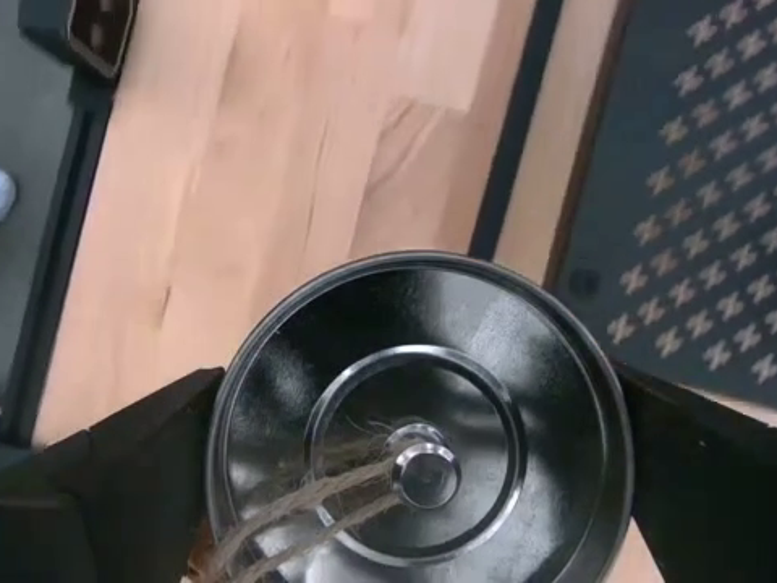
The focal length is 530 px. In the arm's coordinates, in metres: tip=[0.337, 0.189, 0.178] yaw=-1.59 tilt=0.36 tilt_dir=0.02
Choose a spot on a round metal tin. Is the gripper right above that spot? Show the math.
Round metal tin: pixel (415, 412)
Spot straight below the gripper: (411, 385)
Offset right in the picture ≈ 0.000 m
Offset up in the picture ≈ -0.003 m
Picture right, in the arm's axes = (cos(yaw), sin(yaw)) = (cos(-1.59), sin(-1.59)) = (-0.019, -1.000)
Picture up, in the arm's axes = (-sin(yaw), cos(yaw)) = (1.000, -0.019)
Move = offset right · picture right + offset up · picture up = 0.000 · (-0.019, -1.000) + (-0.003) · (1.000, -0.019) = (-0.003, 0.000) m
Target = tip + move = (0.337, 0.189) + (-0.003, 0.000) = (0.334, 0.189) m
Length of the move = √((-0.003)² + 0.000²) = 0.003 m
Lined up (within 0.02 m)? 0.003 < 0.02, so yes
